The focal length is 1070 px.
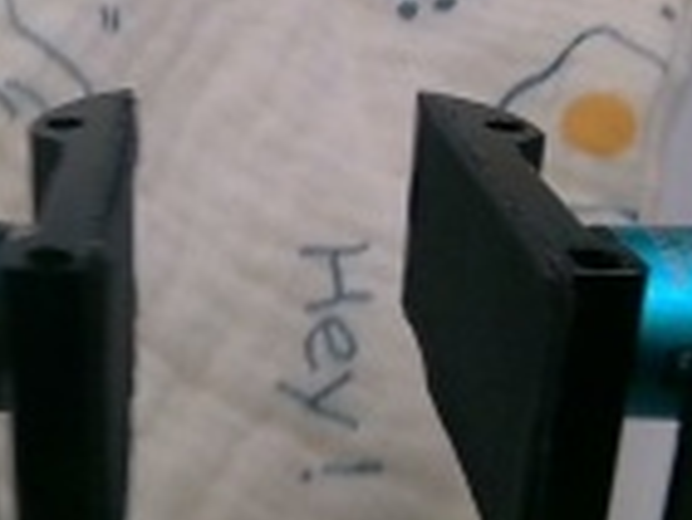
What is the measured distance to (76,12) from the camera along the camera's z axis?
14.9 cm

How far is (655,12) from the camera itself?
0.169m

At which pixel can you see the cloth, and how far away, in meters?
(311, 7), 0.174 meters

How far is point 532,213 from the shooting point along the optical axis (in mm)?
85

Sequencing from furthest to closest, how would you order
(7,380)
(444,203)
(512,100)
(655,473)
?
(512,100), (655,473), (444,203), (7,380)

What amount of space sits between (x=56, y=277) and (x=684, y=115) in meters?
0.134

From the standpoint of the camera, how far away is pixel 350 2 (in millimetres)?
173

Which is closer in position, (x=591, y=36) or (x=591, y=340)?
(x=591, y=340)

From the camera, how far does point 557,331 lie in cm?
7.6

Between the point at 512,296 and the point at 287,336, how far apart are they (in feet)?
0.224

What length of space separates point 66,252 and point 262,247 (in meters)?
0.081

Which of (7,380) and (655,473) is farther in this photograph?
(655,473)

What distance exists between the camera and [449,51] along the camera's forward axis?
167 millimetres

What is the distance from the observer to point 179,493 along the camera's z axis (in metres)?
0.134

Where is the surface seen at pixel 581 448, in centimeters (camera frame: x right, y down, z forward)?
(1.6, 1.3, 8.0)

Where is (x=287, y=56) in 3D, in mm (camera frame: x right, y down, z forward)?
(-10, -33, 170)

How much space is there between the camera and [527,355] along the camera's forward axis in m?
0.080
